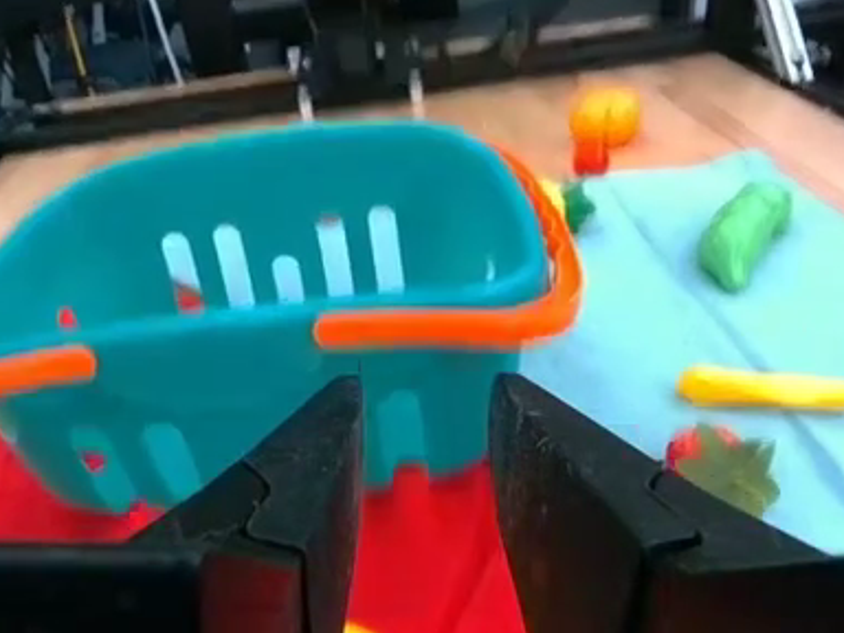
Question: How far is the red cloth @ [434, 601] beyond where the jaws currently end, along the gripper axis? Give it in m.
Answer: 0.084

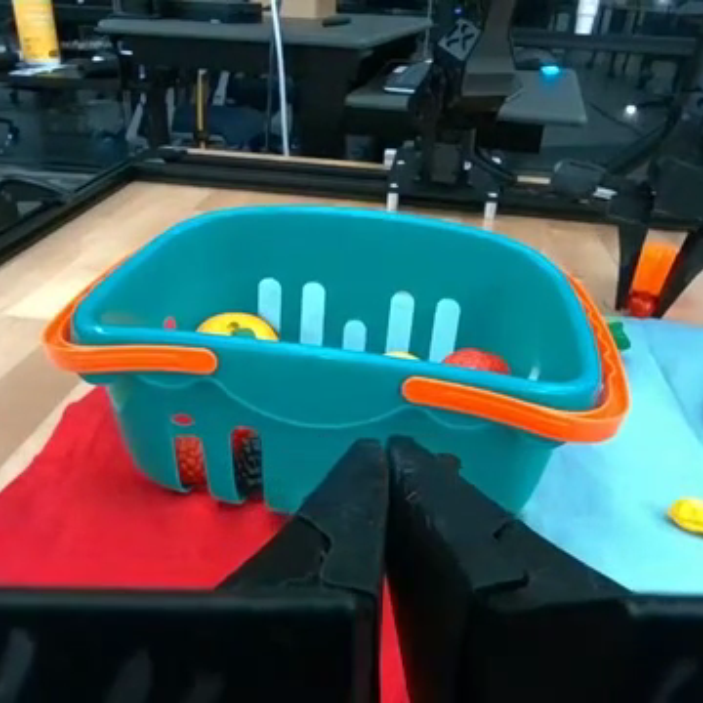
Question: How far is the red cloth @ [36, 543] beyond where the jaws currently end, along the gripper axis? Give it in m.
Answer: 0.131

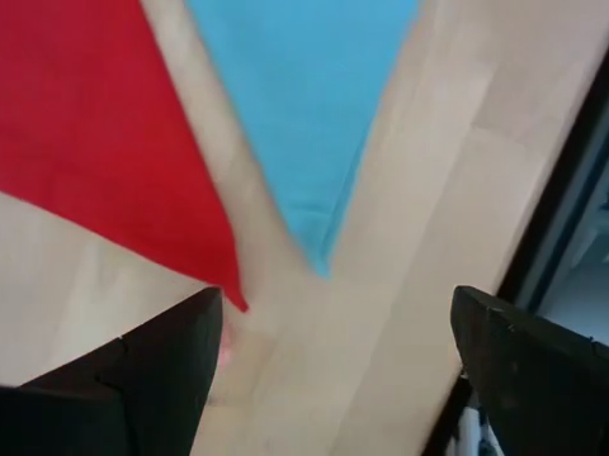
Question: How far is the red cloth @ [29, 103] beyond where the jaws currently end, along the gripper axis? Give it in m.
Answer: 0.067

